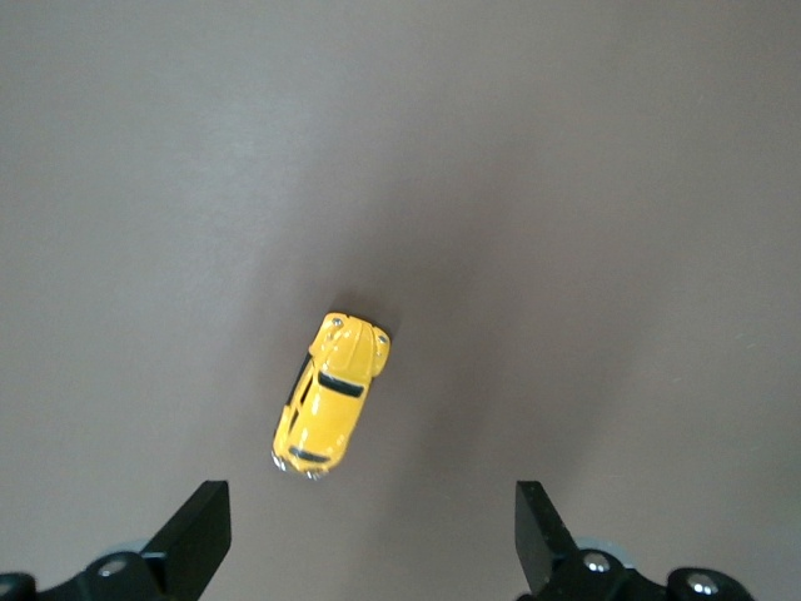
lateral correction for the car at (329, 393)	left
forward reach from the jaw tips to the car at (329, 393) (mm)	134
